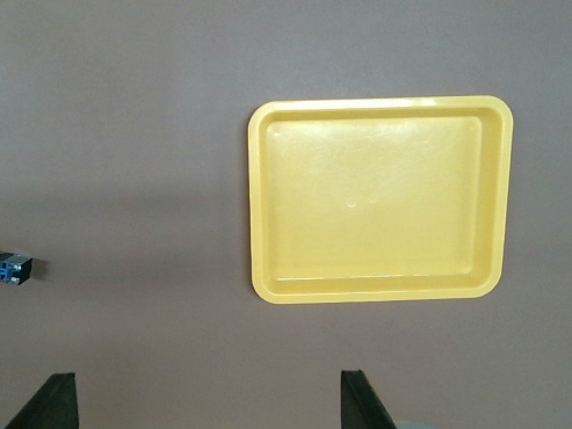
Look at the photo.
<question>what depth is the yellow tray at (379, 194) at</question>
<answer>approx. 600 millimetres</answer>
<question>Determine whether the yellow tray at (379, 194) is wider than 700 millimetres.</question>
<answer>no</answer>
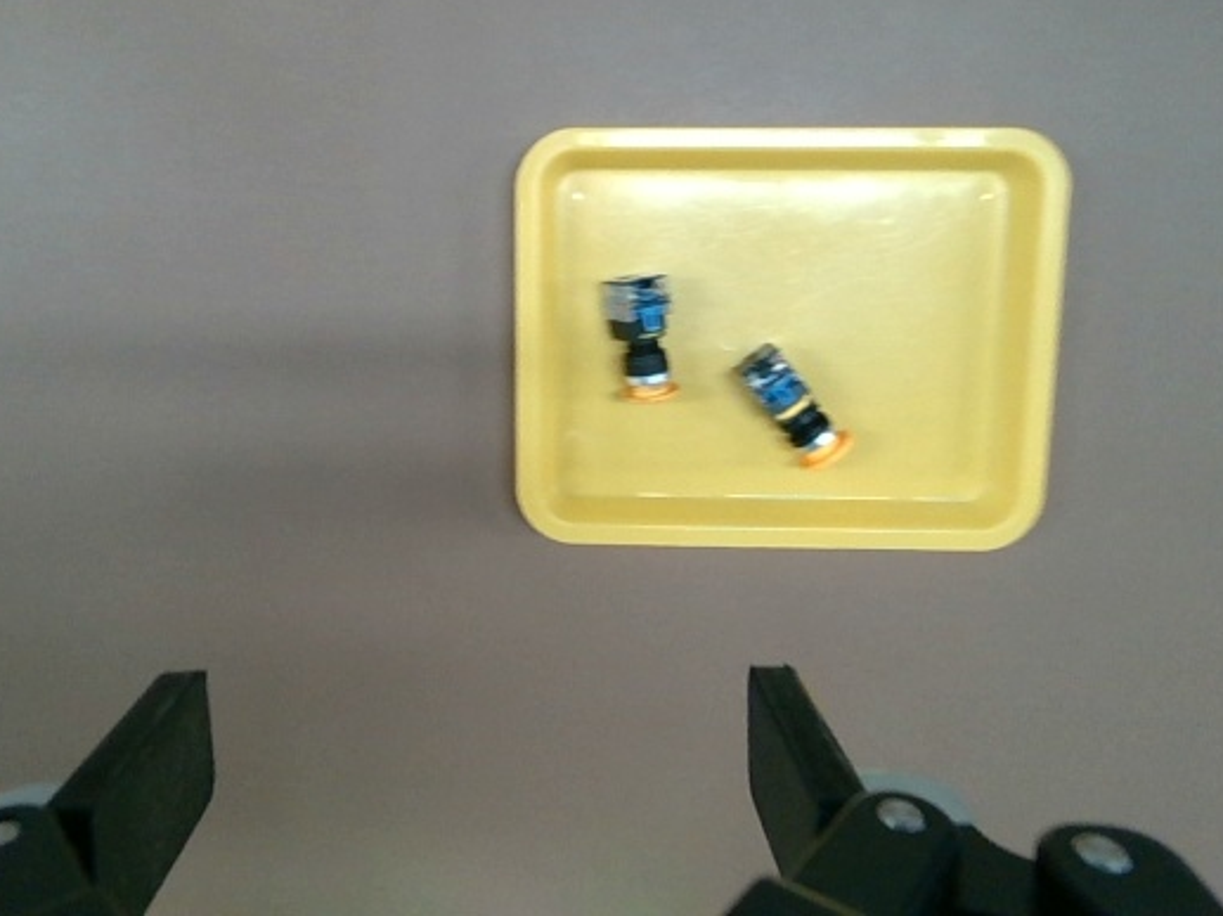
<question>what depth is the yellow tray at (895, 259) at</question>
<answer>approx. 583 millimetres</answer>
